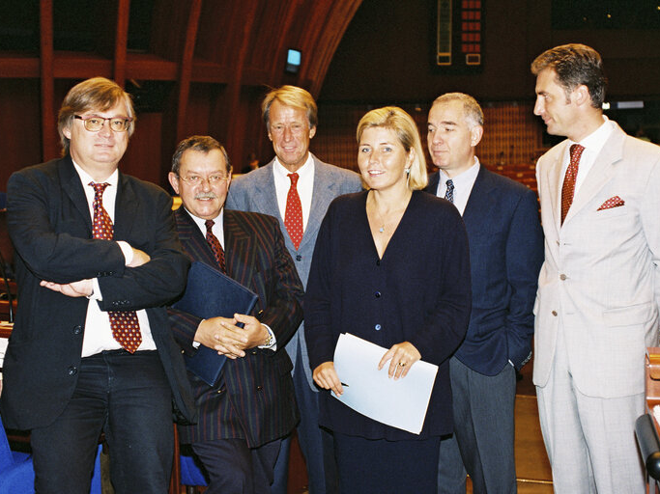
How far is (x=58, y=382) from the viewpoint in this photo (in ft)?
6.64

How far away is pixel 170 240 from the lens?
7.63 feet

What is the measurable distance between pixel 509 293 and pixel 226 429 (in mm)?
1169

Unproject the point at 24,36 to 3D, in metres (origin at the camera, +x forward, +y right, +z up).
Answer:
(8.42, -3.68, 2.54)

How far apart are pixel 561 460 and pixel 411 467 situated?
60cm

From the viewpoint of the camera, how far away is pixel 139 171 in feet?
32.9

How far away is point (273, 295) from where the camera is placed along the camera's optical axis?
8.86 ft

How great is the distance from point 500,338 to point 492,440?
0.38 meters

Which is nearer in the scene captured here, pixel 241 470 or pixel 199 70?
pixel 241 470

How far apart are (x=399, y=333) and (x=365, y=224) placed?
0.39 m

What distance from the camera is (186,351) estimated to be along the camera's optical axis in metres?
2.47

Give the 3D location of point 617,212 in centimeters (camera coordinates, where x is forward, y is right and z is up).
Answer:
(241, 98, 12)

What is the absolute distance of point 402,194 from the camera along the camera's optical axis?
2.44m

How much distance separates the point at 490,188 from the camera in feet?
8.86

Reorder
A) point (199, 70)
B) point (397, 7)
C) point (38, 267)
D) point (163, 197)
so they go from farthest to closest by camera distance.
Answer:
1. point (397, 7)
2. point (199, 70)
3. point (163, 197)
4. point (38, 267)

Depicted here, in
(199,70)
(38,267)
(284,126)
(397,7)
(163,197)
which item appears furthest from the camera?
(397,7)

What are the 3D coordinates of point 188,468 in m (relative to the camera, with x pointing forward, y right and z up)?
(2.87, -0.58, -0.91)

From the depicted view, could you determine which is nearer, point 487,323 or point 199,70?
point 487,323

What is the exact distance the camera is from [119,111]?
2.24m

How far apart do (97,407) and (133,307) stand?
1.05ft

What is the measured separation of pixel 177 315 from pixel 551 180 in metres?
1.47

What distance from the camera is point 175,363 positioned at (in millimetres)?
2256

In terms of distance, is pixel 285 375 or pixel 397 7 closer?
pixel 285 375
